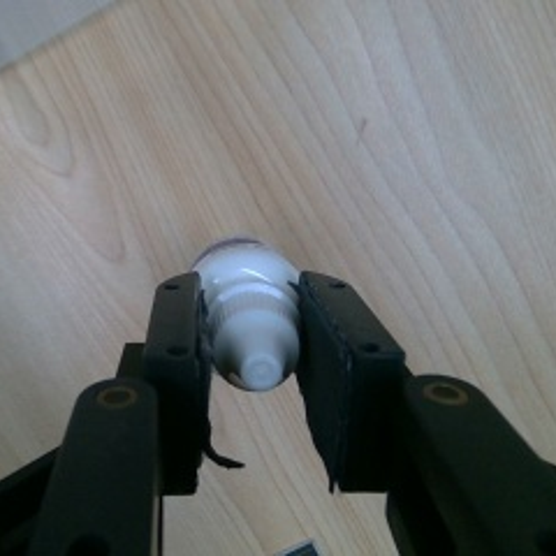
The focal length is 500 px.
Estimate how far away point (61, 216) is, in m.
0.19
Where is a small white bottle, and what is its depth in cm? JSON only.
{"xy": [249, 311], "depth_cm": 9.4}
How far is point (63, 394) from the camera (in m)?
0.20
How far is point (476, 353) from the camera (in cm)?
19.7
